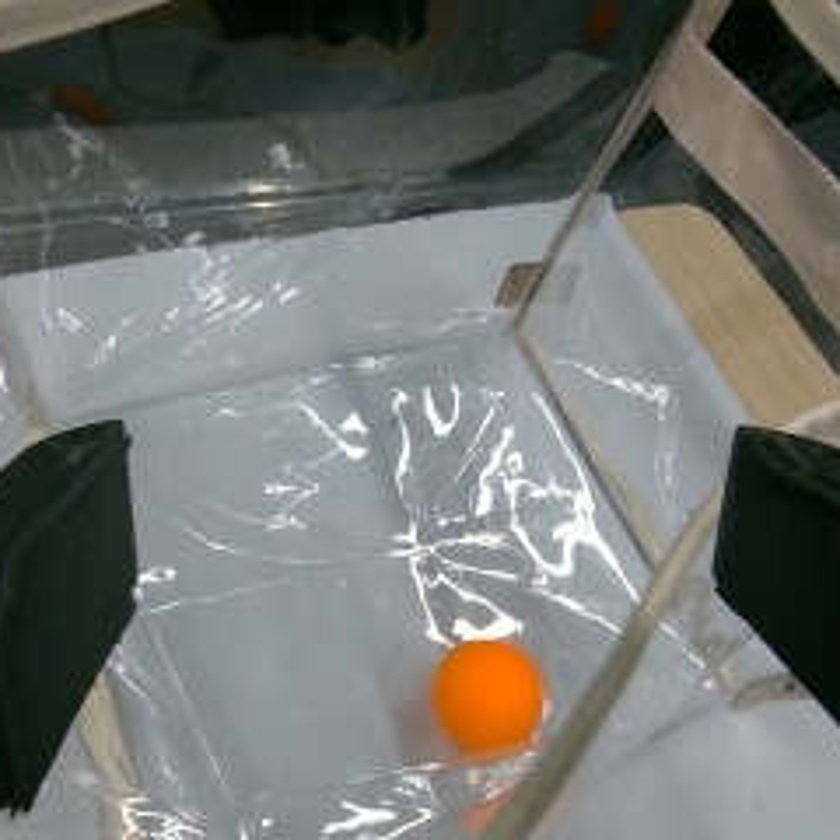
### Could you tell me how far apart the bag located at (428, 281) and the smooth orange ball located at (488, 680) really are?
8 inches.

### Pick the farther one: the smooth orange ball located at (488, 680) or the bag located at (428, 281).
The bag.

### the smooth orange ball located at (488, 680) broader than 1 inch
(Y/N)
Y.

